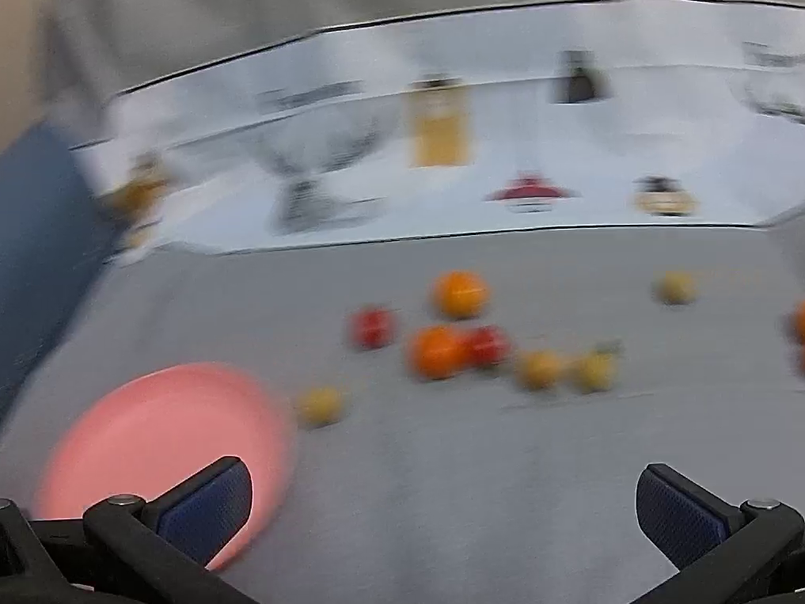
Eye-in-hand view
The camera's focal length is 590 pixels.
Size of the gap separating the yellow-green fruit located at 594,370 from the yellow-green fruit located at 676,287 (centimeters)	7.9 centimetres
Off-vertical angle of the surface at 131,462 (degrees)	85 deg
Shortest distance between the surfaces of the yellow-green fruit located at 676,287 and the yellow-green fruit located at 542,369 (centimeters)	11.9 centimetres
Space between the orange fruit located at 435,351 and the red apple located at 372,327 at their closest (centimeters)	1.9 centimetres
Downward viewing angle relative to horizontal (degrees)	40 deg
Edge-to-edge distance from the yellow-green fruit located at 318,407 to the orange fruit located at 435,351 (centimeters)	5.7 centimetres
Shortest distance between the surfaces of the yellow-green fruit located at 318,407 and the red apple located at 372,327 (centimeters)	5.1 centimetres
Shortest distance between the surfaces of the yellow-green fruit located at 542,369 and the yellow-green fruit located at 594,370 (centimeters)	0.9 centimetres
